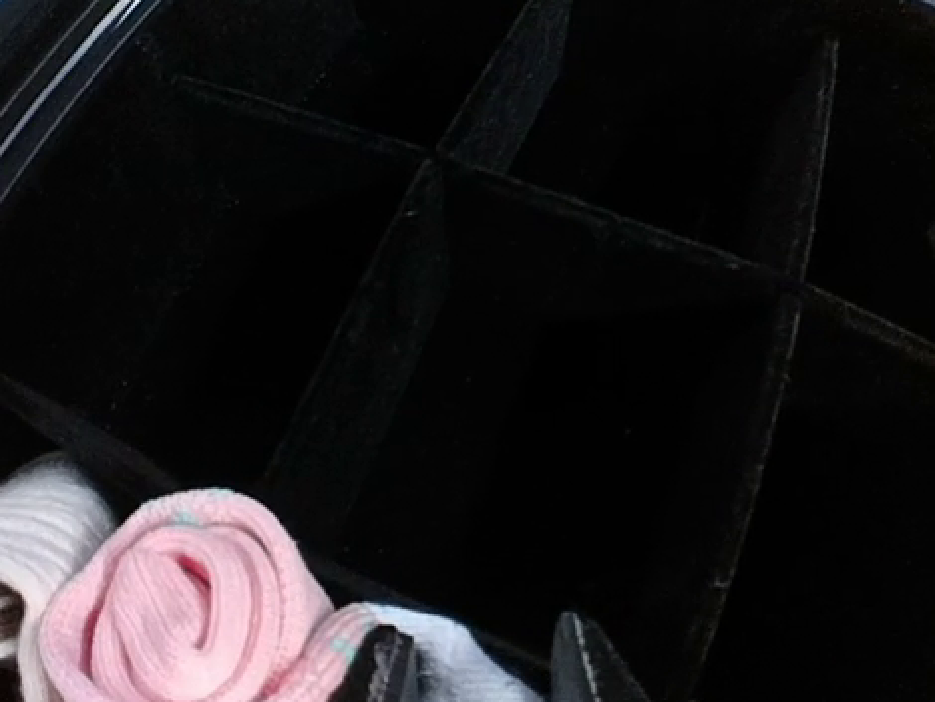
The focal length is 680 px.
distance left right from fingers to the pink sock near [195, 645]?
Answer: It's 3.6cm left.
